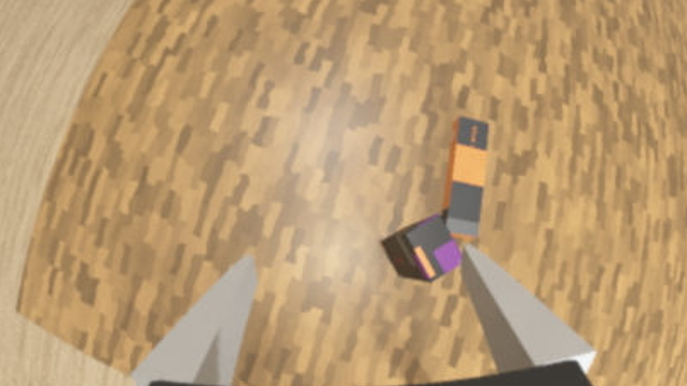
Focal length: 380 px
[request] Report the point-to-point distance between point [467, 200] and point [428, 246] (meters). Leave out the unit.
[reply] 0.10
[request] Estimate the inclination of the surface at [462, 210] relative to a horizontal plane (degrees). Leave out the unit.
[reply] 0
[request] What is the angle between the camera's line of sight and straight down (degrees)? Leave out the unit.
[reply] 11
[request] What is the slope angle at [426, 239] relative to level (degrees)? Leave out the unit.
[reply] 0
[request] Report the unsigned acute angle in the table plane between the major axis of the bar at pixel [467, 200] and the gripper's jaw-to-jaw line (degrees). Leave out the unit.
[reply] 77
